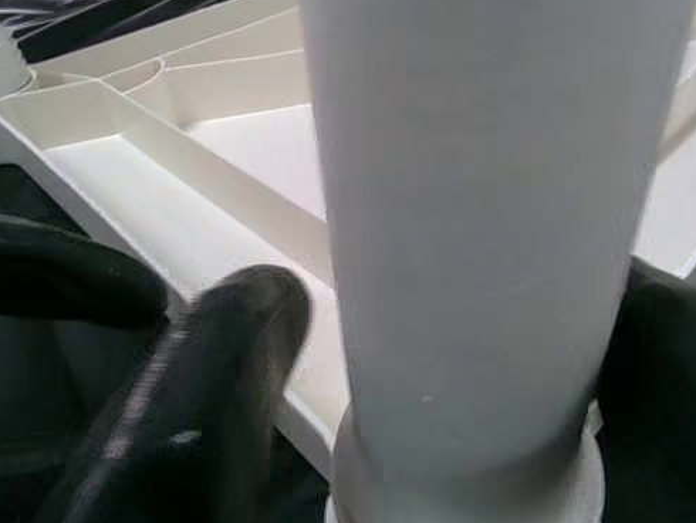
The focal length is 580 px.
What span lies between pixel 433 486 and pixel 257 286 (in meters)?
0.035

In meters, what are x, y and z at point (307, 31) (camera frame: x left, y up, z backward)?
(0.004, 0.023, -0.056)

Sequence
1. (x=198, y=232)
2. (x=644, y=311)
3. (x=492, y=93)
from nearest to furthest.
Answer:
1. (x=492, y=93)
2. (x=644, y=311)
3. (x=198, y=232)

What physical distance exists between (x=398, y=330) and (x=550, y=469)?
2.9 centimetres

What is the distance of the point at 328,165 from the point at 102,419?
36 millimetres

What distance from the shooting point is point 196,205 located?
231 millimetres

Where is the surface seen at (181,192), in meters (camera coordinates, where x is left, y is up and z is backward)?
(0.068, 0.029, -0.240)

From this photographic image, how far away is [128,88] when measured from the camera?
11.73 inches

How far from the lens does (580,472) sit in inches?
3.12

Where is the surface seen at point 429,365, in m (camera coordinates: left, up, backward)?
(-0.009, -0.011, -0.064)

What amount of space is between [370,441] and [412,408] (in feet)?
0.041

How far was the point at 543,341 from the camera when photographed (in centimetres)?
6.0

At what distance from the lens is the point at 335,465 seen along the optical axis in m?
0.092

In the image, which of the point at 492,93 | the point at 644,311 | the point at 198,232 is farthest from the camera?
the point at 198,232

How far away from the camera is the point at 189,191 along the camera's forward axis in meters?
0.240

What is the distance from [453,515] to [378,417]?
1.6 cm

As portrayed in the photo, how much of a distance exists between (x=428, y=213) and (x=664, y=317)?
3.6 centimetres

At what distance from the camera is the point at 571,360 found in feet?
0.207

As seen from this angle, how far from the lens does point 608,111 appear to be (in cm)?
5.0

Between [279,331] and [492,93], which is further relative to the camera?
[279,331]

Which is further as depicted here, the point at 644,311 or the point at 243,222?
the point at 243,222

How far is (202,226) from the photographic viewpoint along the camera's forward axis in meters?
0.216

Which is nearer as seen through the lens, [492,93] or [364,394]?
[492,93]
